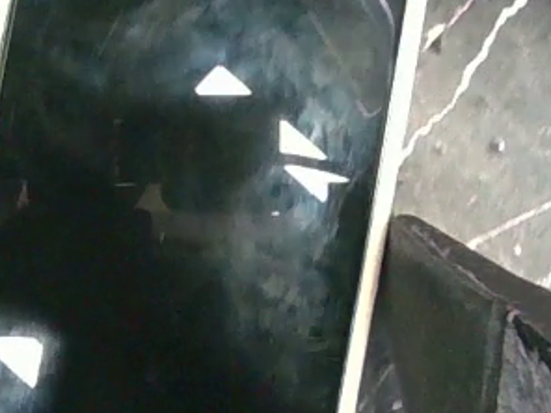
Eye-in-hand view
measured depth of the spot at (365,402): 15.9 centimetres
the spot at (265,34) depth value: 14.2 centimetres
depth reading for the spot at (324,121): 14.4 centimetres
